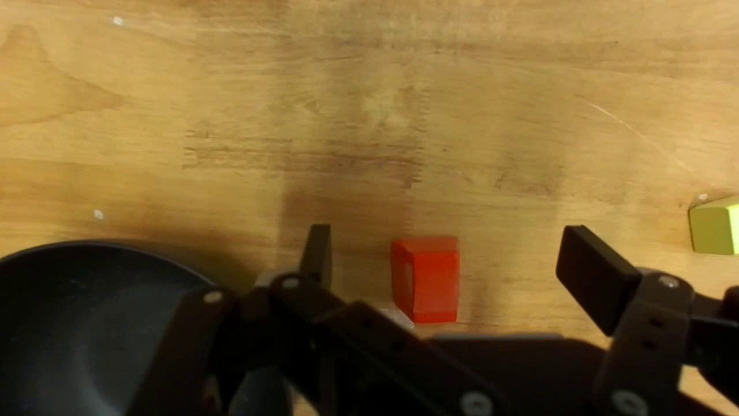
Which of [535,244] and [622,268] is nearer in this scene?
[622,268]

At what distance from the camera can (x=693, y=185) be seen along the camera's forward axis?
0.25m

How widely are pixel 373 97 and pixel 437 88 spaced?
0.04 meters

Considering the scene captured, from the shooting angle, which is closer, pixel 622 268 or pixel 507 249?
pixel 622 268

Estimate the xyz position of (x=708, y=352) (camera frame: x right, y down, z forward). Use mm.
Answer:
(90, 38, 113)

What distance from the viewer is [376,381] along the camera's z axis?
0.08m

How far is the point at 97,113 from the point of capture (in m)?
0.23

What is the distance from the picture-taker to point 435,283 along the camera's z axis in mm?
216

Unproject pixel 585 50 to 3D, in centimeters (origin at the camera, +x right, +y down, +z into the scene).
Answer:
(12.1, -9.0, 24.0)

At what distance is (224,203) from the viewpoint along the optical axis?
24.1 cm

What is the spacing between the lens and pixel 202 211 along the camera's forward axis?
24.1 centimetres

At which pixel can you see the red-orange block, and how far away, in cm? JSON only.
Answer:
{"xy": [427, 279], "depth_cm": 21.6}

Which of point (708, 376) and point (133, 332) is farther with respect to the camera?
point (133, 332)

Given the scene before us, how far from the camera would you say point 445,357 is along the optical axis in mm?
79

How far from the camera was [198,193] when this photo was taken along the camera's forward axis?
240mm

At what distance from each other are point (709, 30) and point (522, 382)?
0.27m

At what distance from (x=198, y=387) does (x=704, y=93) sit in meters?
0.30

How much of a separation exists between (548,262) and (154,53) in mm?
254
